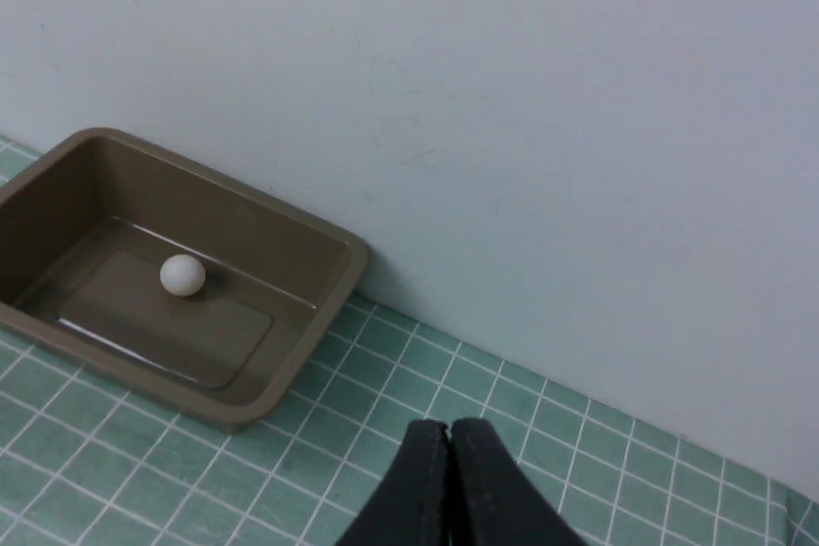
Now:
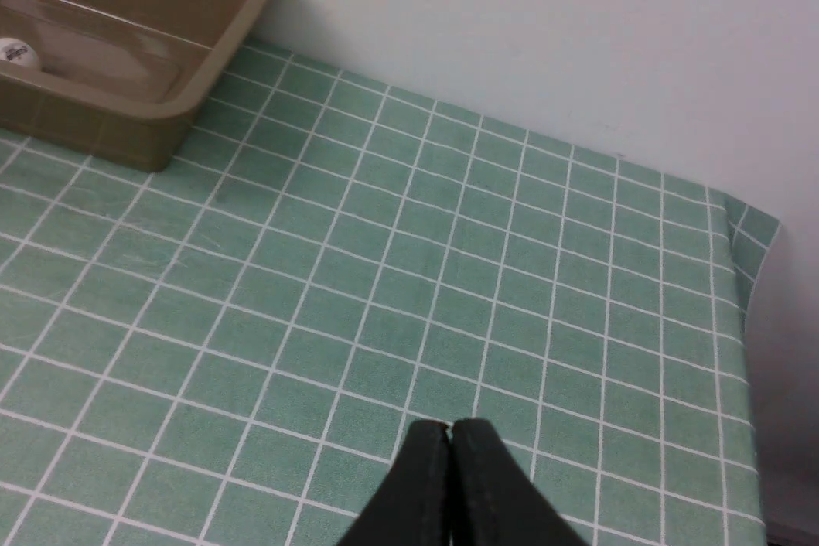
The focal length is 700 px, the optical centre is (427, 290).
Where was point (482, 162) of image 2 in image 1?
[539, 435]
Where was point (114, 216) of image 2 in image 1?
[190, 481]
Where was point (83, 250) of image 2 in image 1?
[158, 516]
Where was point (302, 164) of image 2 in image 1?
[366, 428]
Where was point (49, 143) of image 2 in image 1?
[148, 397]
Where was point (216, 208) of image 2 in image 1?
[282, 476]
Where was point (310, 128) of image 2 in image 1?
[380, 388]
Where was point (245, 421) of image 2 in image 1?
out of view
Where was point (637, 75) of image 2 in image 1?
[701, 376]
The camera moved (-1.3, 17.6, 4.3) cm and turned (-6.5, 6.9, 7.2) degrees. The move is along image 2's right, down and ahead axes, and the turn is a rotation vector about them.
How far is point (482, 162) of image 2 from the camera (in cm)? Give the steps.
Match in image 1: (539, 435)
Lens distortion: small
Corrected for the turn = (539, 435) rotated by (6.5, -6.9, -7.2) degrees = (465, 343)
Parallax in y = 343 - 162 = 181 px
Pixels from centre = 343 - 290 = 53 px
Depth = (focal length · move down - pixels from centre · move ahead) / parallax = (700 · 17.6 - 53 · 4.3) / 181 = (12320 - 227.9) / 181 = 12092.1 / 181 = 66.8 cm
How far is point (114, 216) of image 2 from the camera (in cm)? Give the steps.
Match in image 1: (190, 481)
Lens distortion: small
Corrected for the turn = (190, 481) rotated by (6.5, -6.9, -7.2) degrees = (122, 439)
Parallax in y = 439 - 216 = 223 px
Pixels from centre = 439 - 290 = 149 px
Depth = (focal length · move down - pixels from centre · move ahead) / parallax = (700 · 17.6 - 149 · 4.3) / 223 = (12320 - 640.7) / 223 = 11679.3 / 223 = 52.4 cm
